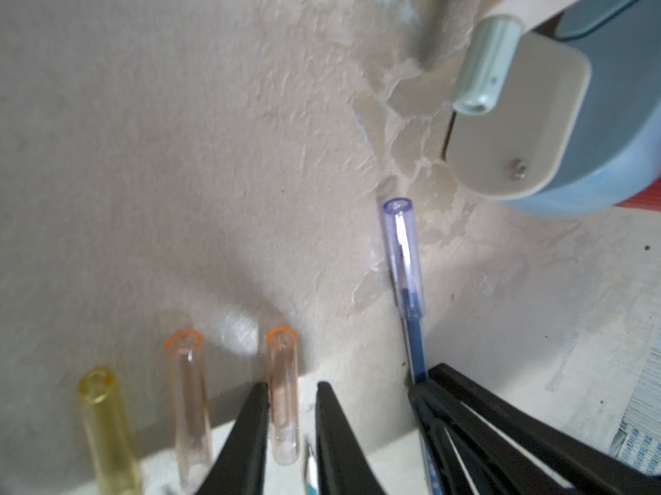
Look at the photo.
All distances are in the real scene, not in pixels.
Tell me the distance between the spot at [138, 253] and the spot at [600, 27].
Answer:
The distance is about 12.6 cm.
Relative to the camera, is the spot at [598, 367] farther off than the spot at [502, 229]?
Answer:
Yes.
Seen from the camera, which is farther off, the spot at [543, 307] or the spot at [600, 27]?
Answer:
The more distant is the spot at [543, 307].
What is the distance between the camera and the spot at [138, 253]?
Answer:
Close to 6.1 cm.
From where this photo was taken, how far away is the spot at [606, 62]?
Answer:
Looks like 7.7 cm.
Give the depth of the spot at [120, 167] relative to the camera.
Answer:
5.5 cm.
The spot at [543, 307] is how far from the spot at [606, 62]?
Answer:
Looks like 16.3 cm.
